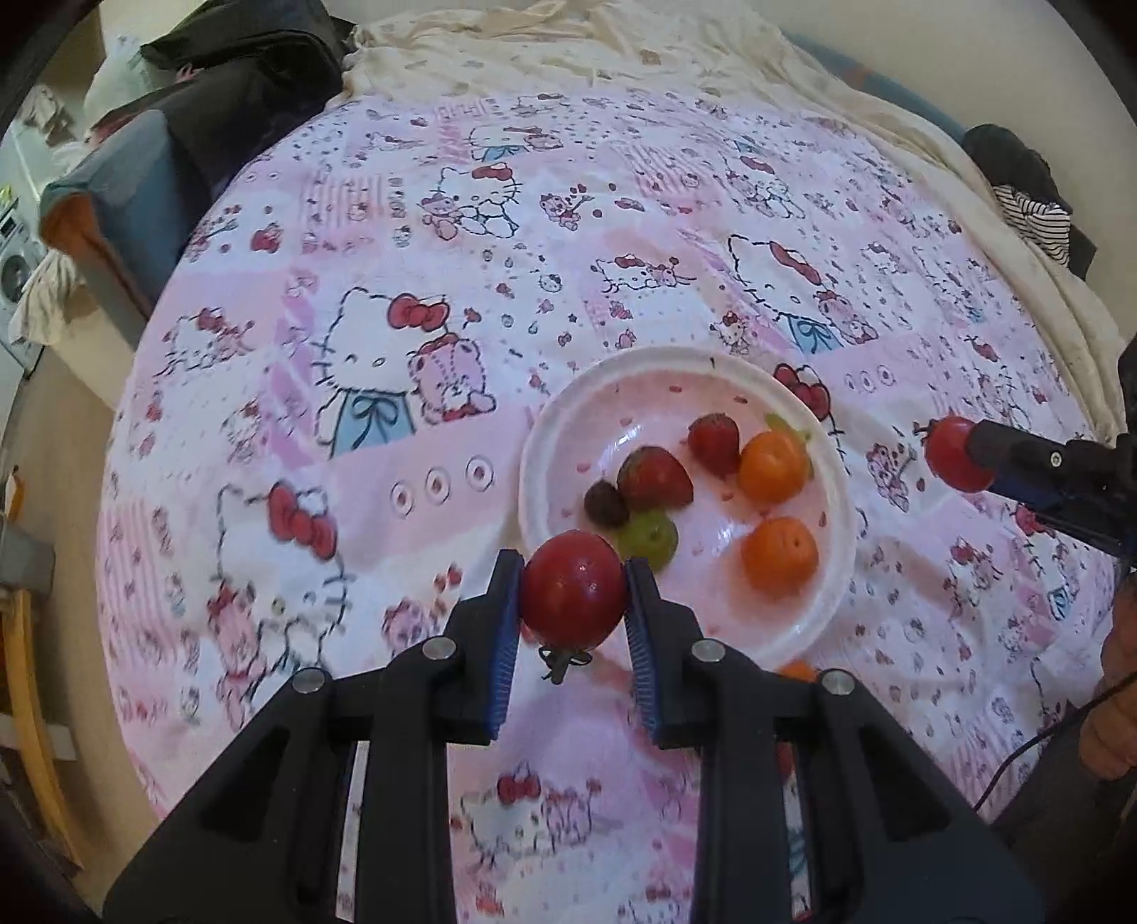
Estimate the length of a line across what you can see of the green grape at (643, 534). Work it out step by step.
Physical size ≈ 3.0 cm
Endpoints: (629, 520), (670, 561)
Size in the image = √((670 - 629)² + (561 - 520)²) = 58 px
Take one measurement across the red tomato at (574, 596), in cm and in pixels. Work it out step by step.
Physical size ≈ 3.1 cm
Endpoints: (550, 539), (596, 647)
Size in the image = √((596 - 550)² + (647 - 539)²) = 117 px
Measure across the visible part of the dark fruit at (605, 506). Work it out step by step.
Physical size ≈ 2.6 cm
Endpoints: (588, 489), (623, 524)
Size in the image = √((623 - 588)² + (524 - 489)²) = 49 px
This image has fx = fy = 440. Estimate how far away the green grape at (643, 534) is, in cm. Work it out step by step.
Distance = focal length · physical size / size in the image = 440 · 3.0 / 58 = 22.8 cm
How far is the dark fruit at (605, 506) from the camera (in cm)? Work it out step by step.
Distance = focal length · physical size / size in the image = 440 · 2.6 / 49 = 23.3 cm
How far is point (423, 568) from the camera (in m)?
0.209
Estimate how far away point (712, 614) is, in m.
0.216
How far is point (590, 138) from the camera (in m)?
0.422
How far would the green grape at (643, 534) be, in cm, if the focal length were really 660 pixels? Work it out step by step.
Distance = focal length · physical size / size in the image = 660 · 3.0 / 58 = 34.1 cm
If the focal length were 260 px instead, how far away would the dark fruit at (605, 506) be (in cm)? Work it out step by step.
Distance = focal length · physical size / size in the image = 260 · 2.6 / 49 = 13.8 cm
